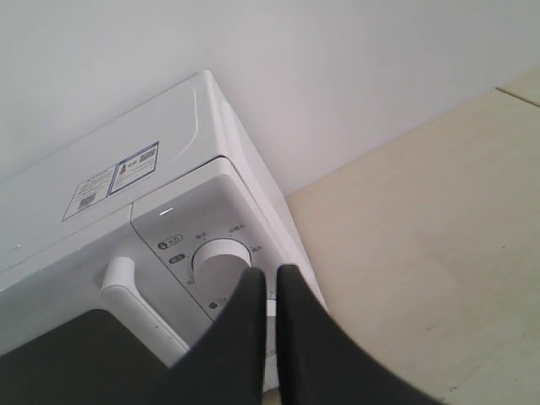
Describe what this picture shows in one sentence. A white appliance with a round knob and a bar handle on its front sits by a light tan surface, with dark gripper fingers in the foreground.
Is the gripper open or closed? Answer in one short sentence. The gripper looks closed or almost closed.
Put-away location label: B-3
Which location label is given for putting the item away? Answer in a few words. Location B-3
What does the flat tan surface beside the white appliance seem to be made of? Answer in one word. Wood
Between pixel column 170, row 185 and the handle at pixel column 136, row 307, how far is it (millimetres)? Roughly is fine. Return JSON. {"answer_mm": 91}
